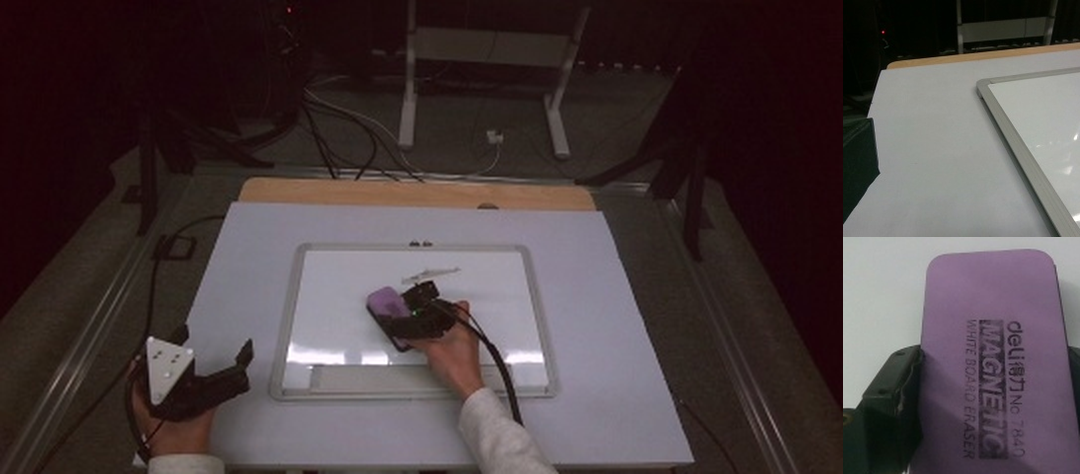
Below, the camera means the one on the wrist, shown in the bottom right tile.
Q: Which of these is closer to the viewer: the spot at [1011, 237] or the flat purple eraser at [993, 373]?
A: flat purple eraser at [993, 373]
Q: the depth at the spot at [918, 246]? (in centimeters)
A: 17.4
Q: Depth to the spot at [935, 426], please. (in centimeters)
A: 8.1
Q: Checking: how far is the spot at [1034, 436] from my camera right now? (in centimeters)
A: 7.7
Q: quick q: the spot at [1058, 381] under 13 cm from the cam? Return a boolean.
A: true
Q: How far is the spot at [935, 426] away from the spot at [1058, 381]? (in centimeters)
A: 3.7
